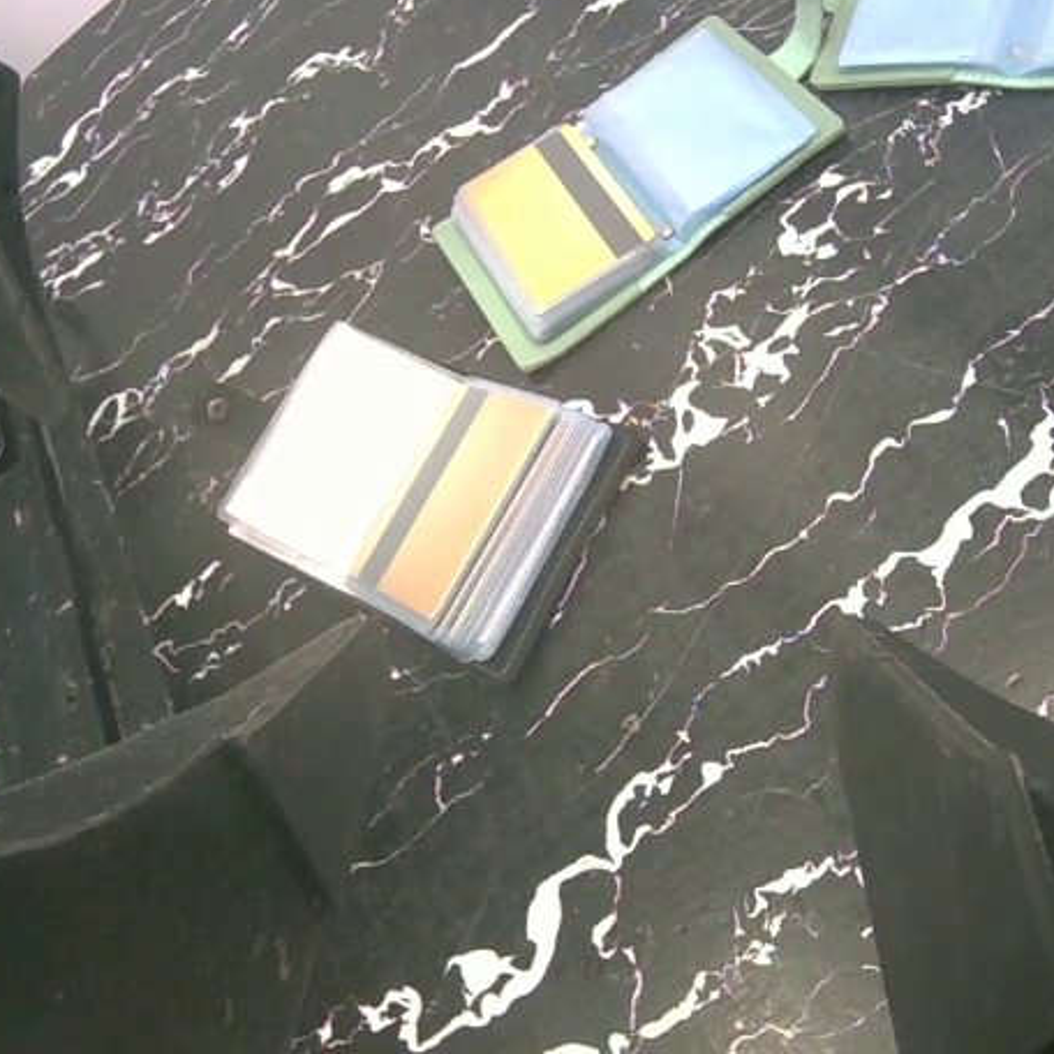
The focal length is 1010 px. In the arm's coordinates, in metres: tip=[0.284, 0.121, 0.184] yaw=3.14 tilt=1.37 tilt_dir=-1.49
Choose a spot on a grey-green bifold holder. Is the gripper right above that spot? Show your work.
Grey-green bifold holder: pixel (641, 128)
Spot straight below the gripper: (831, 827)
Error right in the picture ≈ -0.044 m
Error up in the picture ≈ 0.286 m
Picture right, in the arm's axes = (cos(yaw), sin(yaw)) = (cos(3.14), sin(3.14)) = (-1.000, 0.002)
Picture up, in the arm's axes = (-sin(yaw), cos(yaw)) = (-0.002, -1.000)
Move = error right × picture right + error up × picture up = -0.044 × (-1.000, 0.002) + 0.286 × (-0.002, -1.000) = (0.043, -0.286) m
Target = tip + move = (0.284, 0.121) + (0.043, -0.286) = (0.327, -0.165) m
Distance to move = √(0.043² + (-0.286)²) = 0.289 m
Lined up (within 0.02 m)? 0.289 ≥ 0.02, so no
